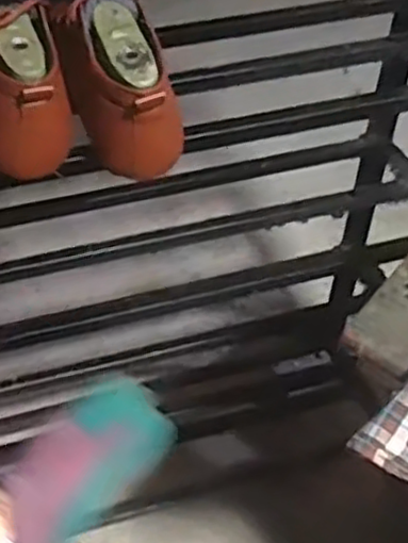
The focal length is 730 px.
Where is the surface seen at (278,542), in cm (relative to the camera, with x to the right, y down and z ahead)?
(11.7, 44.3, 130.2)

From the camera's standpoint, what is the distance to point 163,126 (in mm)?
611

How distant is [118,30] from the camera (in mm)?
613

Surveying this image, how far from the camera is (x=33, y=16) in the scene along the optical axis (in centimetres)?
62.5

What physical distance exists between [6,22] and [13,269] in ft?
1.14

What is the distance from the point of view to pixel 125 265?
1616mm

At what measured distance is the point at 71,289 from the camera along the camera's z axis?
1.55 m

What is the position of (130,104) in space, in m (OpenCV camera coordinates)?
(-0.060, -0.135, 0.578)

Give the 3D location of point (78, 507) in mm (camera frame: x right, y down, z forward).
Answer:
(-79, 144, 466)

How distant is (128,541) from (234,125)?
82.4cm

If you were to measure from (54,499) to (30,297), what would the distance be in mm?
1120

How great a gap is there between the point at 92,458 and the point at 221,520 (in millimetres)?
899

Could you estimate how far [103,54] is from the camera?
60.1 centimetres

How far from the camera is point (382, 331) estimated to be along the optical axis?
0.64 meters

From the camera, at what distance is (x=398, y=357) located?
0.63m

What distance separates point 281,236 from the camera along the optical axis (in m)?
1.77

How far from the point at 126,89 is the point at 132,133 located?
41 millimetres
